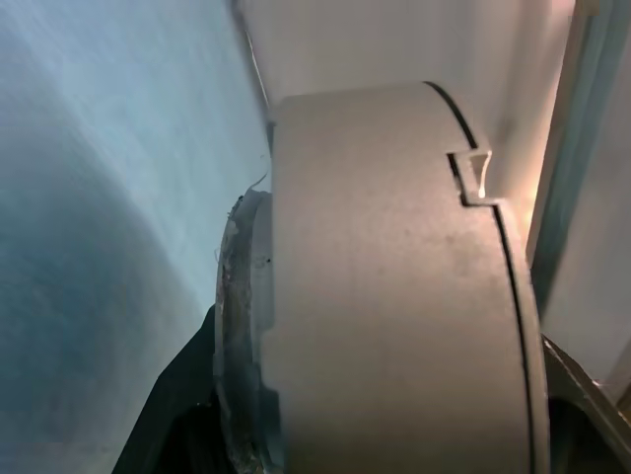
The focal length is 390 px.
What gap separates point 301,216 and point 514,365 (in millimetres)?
39

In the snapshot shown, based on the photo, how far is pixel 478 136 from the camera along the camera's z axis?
0.216 feet

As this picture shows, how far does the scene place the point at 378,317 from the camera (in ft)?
0.187

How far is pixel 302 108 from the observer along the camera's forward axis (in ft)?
0.240

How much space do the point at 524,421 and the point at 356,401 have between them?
0.081 ft

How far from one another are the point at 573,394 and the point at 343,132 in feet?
0.190

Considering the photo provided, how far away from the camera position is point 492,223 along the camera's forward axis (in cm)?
6.0

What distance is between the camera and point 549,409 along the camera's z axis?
6.5 centimetres

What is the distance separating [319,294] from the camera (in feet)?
0.189

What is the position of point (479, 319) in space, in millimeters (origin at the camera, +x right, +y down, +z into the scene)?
(24, 12, 57)

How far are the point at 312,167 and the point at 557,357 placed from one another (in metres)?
0.056

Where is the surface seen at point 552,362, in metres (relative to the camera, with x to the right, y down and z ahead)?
(0.042, 0.022, 0.069)

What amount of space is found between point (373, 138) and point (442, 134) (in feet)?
0.038

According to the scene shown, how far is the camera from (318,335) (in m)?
0.057

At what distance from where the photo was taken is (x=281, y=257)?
6.0cm

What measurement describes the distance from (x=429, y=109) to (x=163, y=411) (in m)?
0.069

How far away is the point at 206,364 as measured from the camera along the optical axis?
70 mm

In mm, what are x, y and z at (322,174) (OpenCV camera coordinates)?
(1, -11, 64)
